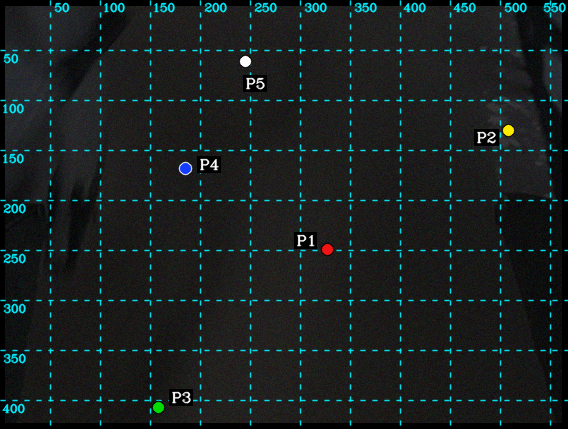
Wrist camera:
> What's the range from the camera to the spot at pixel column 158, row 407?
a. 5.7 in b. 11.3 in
a. 5.7 in
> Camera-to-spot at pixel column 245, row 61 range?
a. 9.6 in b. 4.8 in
a. 9.6 in
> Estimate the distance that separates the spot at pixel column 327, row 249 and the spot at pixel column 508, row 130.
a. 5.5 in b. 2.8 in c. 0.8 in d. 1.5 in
a. 5.5 in
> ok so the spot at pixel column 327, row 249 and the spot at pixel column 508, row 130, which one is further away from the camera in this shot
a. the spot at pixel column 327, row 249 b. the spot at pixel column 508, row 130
b. the spot at pixel column 508, row 130
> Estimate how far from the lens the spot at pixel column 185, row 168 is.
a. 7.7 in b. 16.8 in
a. 7.7 in
